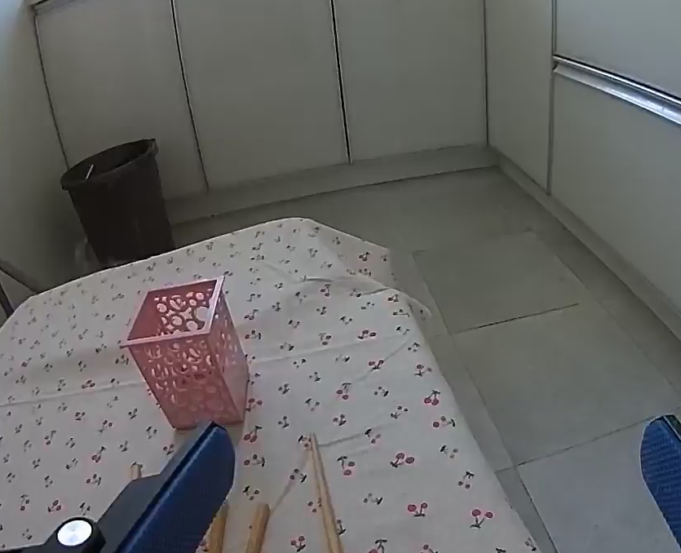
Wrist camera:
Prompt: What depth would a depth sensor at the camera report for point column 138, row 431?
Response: 41.6 centimeters.

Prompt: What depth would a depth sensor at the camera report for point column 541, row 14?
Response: 88.8 centimeters.

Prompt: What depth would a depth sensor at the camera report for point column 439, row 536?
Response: 29.1 centimeters.

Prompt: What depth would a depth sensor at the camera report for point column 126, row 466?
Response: 38.2 centimeters.

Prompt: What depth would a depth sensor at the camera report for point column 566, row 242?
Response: 103.9 centimeters.

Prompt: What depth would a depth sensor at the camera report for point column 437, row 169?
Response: 141.6 centimeters.

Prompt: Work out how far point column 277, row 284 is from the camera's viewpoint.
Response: 56.5 centimeters.

